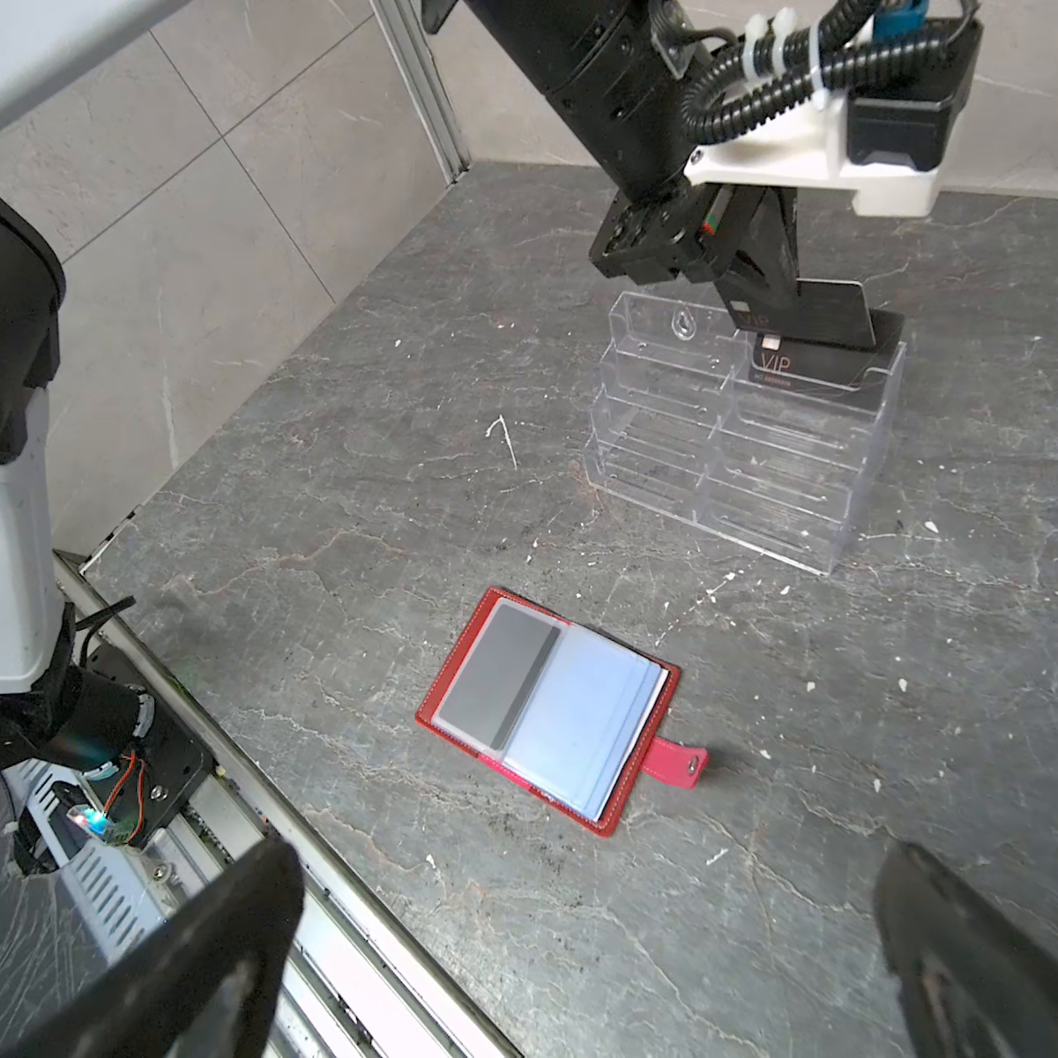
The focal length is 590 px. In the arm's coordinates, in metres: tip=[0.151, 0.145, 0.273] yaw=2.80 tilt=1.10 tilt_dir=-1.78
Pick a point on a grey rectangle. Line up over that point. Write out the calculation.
Grey rectangle: at (495, 681)
Where the gripper would land: (721, 939)
Gap right in the image ≈ -0.135 m
Gap up in the image ≈ 0.143 m
Image right, in the arm's axes = (cos(yaw), sin(yaw)) = (cos(2.80), sin(2.80)) = (-0.942, 0.335)
Image up, in the arm's axes = (-sin(yaw), cos(yaw)) = (-0.335, -0.942)
Move = gap right · image right + gap up · image up = -0.135 · (-0.942, 0.335) + 0.143 · (-0.335, -0.942) = (0.079, -0.180) m
Goal = tip + move = (0.151, 0.145) + (0.079, -0.180) = (0.230, -0.035) m
Distance to move = √(0.079² + (-0.180)²) = 0.197 m
Lined up already (within 0.02 m)? 0.197 ≥ 0.02, so no
